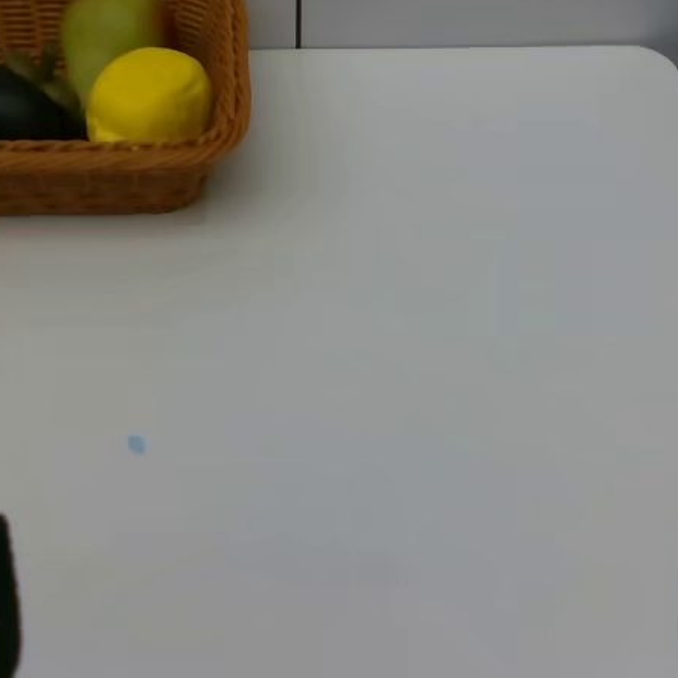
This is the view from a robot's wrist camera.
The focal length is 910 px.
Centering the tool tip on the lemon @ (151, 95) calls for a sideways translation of 0.097 m to the left.
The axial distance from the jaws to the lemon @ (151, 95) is 0.417 m.
